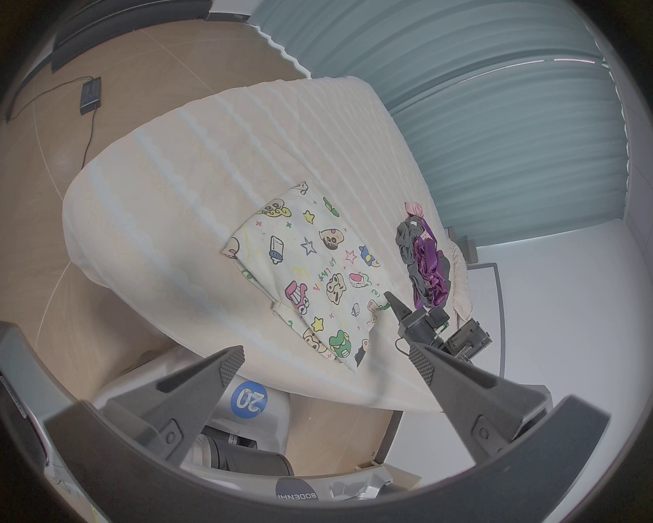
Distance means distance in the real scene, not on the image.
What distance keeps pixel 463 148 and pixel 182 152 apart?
180.2 centimetres

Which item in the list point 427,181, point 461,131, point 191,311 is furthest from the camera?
point 427,181

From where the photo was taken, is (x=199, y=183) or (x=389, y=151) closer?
(x=199, y=183)

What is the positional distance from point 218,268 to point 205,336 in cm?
8.3

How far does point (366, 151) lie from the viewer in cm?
53.3

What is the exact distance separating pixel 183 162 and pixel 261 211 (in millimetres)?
129

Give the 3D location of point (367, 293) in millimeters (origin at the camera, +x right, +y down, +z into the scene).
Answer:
(82, 62, 343)

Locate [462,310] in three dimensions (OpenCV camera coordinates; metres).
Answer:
(1.191, 0.423, 1.274)

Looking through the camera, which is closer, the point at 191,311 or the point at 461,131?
the point at 191,311

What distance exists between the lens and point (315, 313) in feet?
0.789

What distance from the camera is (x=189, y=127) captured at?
0.175 m

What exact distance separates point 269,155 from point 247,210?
0.120 meters

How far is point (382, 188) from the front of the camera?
562mm

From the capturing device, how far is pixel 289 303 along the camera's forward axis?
23.3 centimetres

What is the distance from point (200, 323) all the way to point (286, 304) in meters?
0.112

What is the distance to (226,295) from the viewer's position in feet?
0.637

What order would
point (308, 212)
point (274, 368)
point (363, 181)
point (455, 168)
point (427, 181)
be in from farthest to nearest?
1. point (427, 181)
2. point (455, 168)
3. point (363, 181)
4. point (308, 212)
5. point (274, 368)

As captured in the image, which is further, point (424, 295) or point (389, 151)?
point (389, 151)

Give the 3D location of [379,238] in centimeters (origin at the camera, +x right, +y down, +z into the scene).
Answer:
(15.1, -6.5, 48.3)

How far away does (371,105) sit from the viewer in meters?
0.715

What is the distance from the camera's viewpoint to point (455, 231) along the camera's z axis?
5.815 ft

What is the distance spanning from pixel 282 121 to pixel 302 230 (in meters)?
0.255

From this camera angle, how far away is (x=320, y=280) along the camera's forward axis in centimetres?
25.9
